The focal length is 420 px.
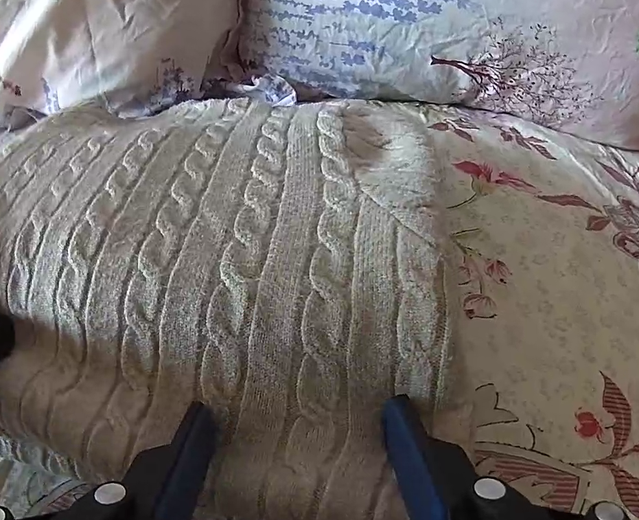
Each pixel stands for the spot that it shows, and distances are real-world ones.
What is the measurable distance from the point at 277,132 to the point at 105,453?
15.3 centimetres

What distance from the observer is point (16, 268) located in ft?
0.41

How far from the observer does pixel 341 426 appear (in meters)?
0.10

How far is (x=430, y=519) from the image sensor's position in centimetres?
6.9

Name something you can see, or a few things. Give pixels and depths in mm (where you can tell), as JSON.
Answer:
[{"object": "floral-covered bed", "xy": [610, 339], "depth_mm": 166}, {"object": "cream cable-knit sweater", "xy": [226, 284]}]

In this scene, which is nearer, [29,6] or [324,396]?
[324,396]

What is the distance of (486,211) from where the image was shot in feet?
0.75

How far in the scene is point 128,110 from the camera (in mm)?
297

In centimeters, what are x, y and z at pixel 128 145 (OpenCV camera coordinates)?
(-8.9, -5.6, 18.1)

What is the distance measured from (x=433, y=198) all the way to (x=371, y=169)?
34mm

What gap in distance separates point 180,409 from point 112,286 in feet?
0.15

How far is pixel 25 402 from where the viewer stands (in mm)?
107

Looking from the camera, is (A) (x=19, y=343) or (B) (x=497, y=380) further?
(B) (x=497, y=380)

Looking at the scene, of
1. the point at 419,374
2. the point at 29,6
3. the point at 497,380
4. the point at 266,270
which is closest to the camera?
the point at 419,374

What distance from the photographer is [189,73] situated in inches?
11.43

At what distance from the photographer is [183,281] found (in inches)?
4.83

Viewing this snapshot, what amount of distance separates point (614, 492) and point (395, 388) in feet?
0.35

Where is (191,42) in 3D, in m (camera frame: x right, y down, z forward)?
(-0.092, -0.163, 0.275)
